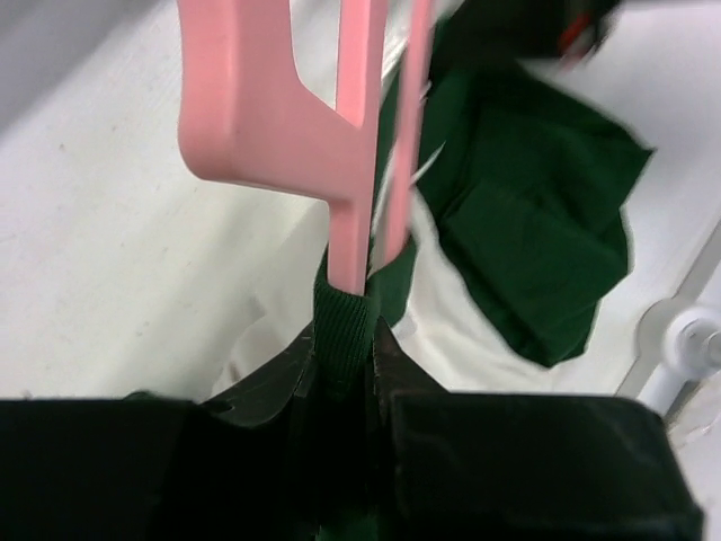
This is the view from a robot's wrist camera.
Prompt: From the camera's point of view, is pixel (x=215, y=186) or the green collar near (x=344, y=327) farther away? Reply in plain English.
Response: My answer is pixel (x=215, y=186).

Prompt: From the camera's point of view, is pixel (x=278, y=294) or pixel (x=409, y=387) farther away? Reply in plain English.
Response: My answer is pixel (x=278, y=294).

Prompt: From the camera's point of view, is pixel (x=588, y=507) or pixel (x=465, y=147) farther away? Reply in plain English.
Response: My answer is pixel (x=465, y=147).

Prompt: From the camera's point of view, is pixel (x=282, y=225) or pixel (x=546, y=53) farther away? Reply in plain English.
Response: My answer is pixel (x=282, y=225).

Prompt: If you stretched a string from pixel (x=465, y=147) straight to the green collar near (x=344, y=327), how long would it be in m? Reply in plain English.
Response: That's roughly 0.232 m.

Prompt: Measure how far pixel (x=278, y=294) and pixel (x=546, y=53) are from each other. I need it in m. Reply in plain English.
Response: Roughly 0.211 m in a straight line.

